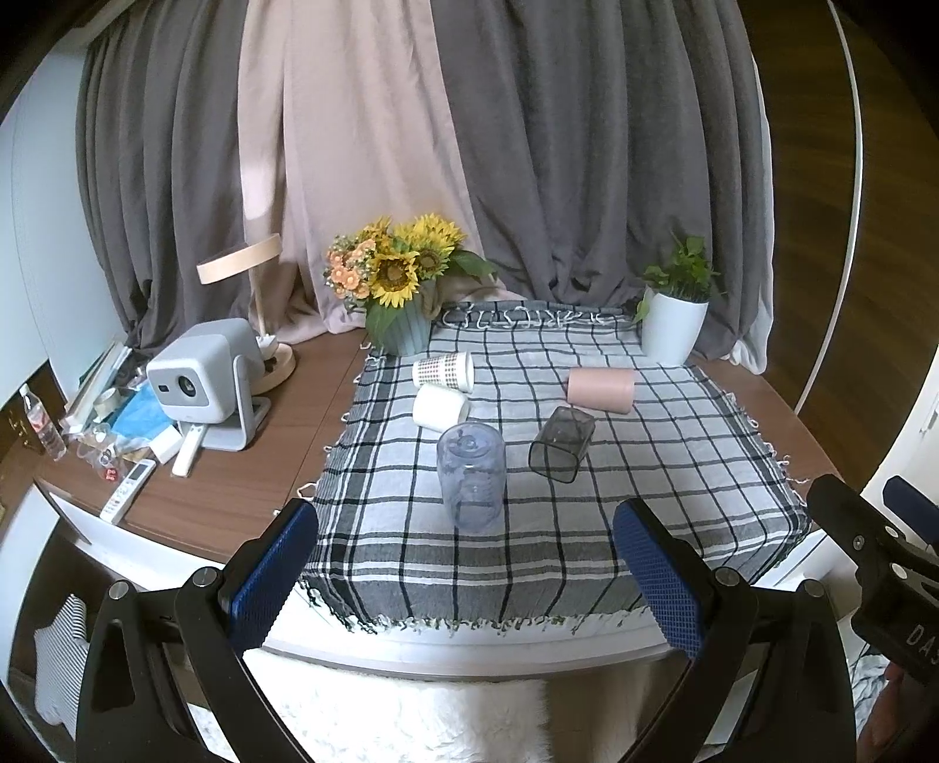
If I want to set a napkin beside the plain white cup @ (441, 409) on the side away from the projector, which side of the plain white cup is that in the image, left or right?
right
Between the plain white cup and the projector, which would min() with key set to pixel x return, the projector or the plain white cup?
the projector
